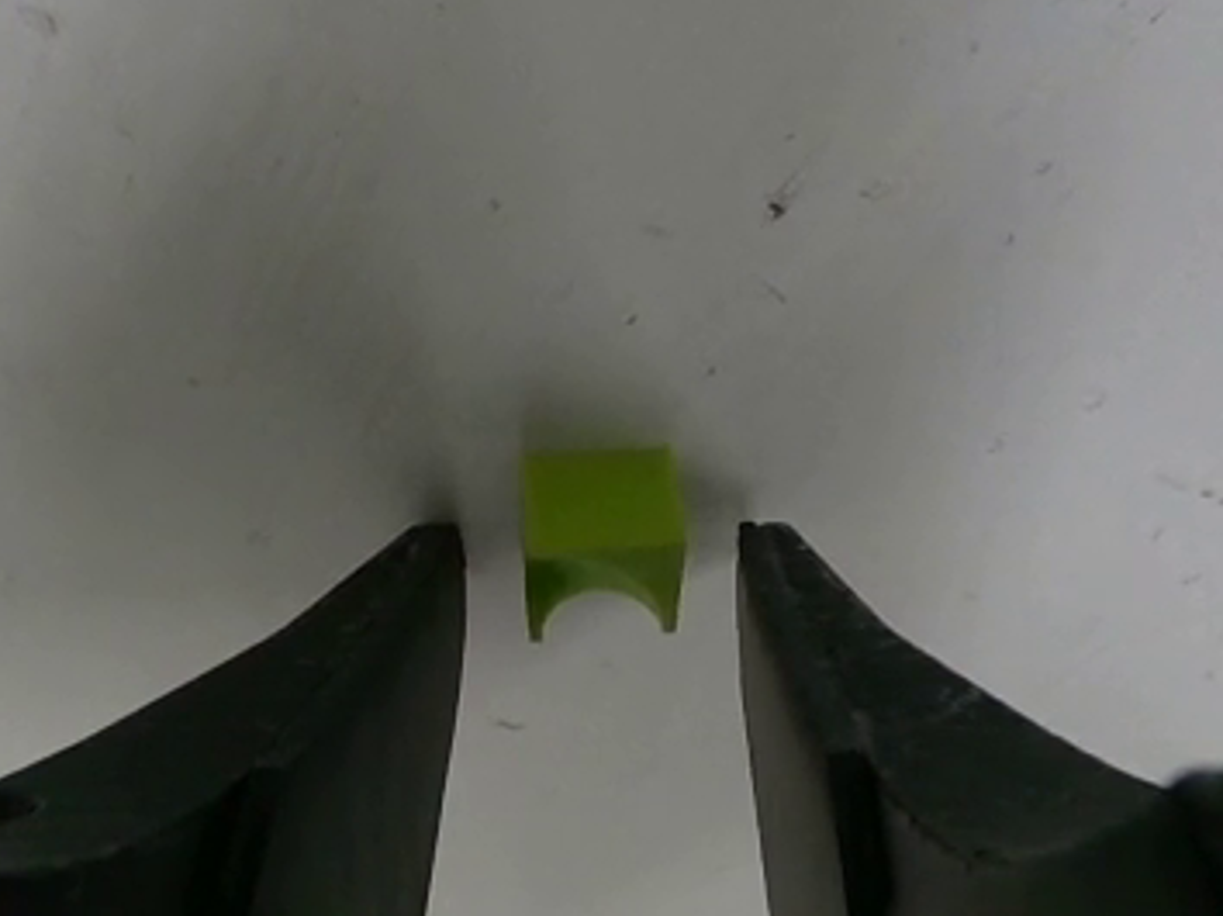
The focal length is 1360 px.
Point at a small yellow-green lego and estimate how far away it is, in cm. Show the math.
Position in the image: (602, 509)
Edge pixels: (526, 546), (685, 538)
Apparent size = sqrt((685 - 526)^2 + (546 - 538)^2) = 159 px
True size: about 1.6 cm
Depth = focal length * true size / apparent size = 1360 * 1.6 / 159 = 13.7 cm
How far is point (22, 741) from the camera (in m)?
0.166
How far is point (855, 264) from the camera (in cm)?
12.8
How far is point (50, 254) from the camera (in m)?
0.116
